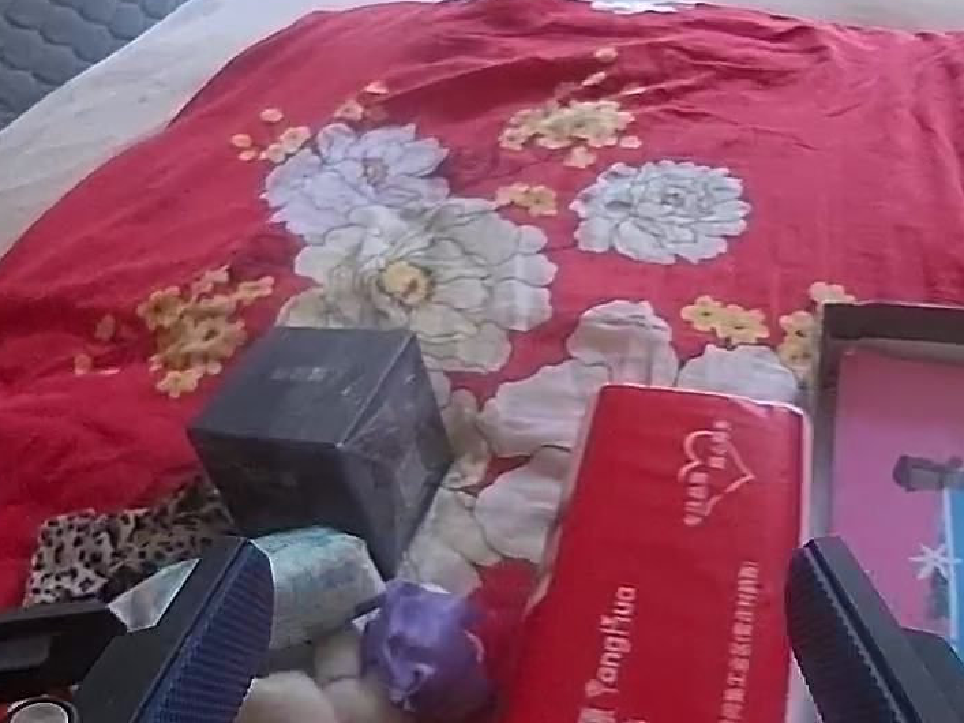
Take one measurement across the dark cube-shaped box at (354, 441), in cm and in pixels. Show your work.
True size ≈ 10.4 cm
Opposite edges: (212, 397), (445, 470)
Size in the image = √((445 - 212)² + (470 - 397)²) = 244 px
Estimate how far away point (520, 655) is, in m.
0.201
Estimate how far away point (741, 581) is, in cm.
20.9
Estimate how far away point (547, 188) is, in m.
0.518
